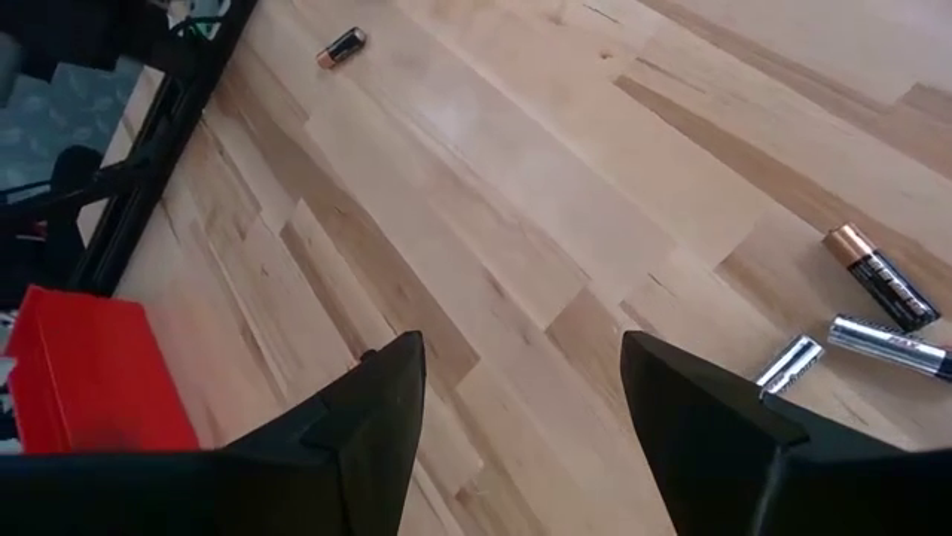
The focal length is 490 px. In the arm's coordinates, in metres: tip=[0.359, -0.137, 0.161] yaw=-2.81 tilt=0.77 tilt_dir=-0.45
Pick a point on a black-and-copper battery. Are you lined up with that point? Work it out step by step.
Black-and-copper battery: pixel (881, 277)
Going straight down, the gripper lands at: (692, 347)
Gap right in the picture: about 0.077 m
Gap up in the picture: about 0.028 m
Picture right, in the arm's axes = (cos(yaw), sin(yaw)) = (cos(-2.81), sin(-2.81)) = (-0.946, -0.326)
Picture up, in the arm's axes = (-sin(yaw), cos(yaw)) = (0.326, -0.946)
Move = gap right * picture right + gap up * picture up = 0.077 * (-0.946, -0.326) + 0.028 * (0.326, -0.946) = (-0.064, -0.052) m
Goal = tip + move = (0.359, -0.137) + (-0.064, -0.052) = (0.295, -0.189) m
Distance to move = sqrt((-0.064)^2 + (-0.052)^2) = 0.082 m
Lined up (within 0.02 m)? 0.082 >= 0.02, so no
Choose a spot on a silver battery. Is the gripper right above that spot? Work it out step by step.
Silver battery: pixel (801, 352)
Going straight down, the gripper lands at: (692, 347)
Gap right in the picture: about 0.047 m
Gap up in the picture: about -0.002 m
Picture right, in the arm's axes = (cos(yaw), sin(yaw)) = (cos(-2.81), sin(-2.81)) = (-0.946, -0.326)
Picture up, in the arm's axes = (-sin(yaw), cos(yaw)) = (0.326, -0.946)
Move = gap right * picture right + gap up * picture up = 0.047 * (-0.946, -0.326) + (-0.002) * (0.326, -0.946) = (-0.045, -0.013) m
Goal = tip + move = (0.359, -0.137) + (-0.045, -0.013) = (0.314, -0.150) m
Distance to move = sqrt((-0.045)^2 + (-0.013)^2) = 0.047 m
Lined up (within 0.02 m)? 0.047 >= 0.02, so no
